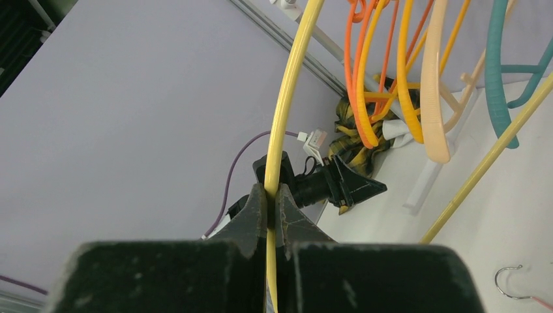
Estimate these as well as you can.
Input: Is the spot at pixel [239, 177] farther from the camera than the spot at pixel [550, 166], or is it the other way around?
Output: the spot at pixel [239, 177]
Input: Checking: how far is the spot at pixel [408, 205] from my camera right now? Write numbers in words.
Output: six hundred eighty-eight millimetres
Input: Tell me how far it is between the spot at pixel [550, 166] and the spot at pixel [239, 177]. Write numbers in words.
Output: seven hundred fifty-one millimetres
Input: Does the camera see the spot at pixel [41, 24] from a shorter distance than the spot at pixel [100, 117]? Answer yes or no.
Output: no
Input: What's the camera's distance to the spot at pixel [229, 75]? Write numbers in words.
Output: nine hundred millimetres
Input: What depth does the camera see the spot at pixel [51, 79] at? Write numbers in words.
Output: seven hundred twelve millimetres
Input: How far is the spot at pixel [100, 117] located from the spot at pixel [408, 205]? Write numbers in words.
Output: eight hundred thirty-seven millimetres
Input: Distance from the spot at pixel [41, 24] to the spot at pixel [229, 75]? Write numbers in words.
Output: two thousand five hundred fifty millimetres
